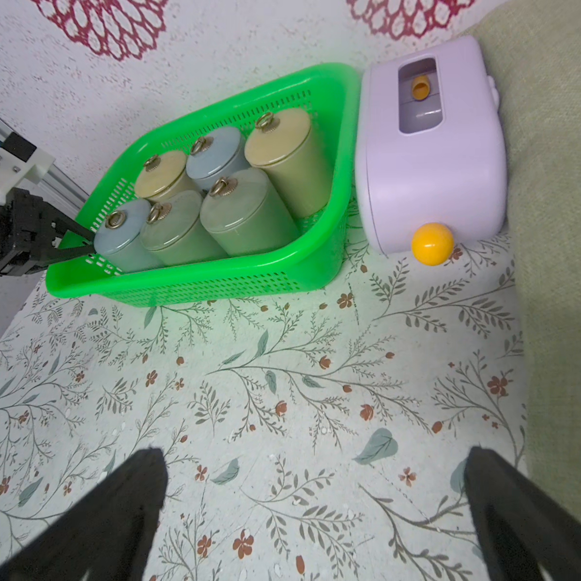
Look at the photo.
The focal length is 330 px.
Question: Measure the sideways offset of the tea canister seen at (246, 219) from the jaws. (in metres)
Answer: 0.067 metres to the left.

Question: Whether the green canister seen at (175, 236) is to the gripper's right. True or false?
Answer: False.

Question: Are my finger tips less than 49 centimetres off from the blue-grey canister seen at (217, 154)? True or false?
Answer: True.

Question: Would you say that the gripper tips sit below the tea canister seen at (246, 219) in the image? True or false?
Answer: True.

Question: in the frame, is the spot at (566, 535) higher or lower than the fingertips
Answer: Lower.

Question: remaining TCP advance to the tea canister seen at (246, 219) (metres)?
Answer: 0.235 metres.

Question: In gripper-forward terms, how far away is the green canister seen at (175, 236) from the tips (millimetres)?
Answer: 260 millimetres.

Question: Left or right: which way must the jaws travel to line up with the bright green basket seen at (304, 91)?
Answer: Left.

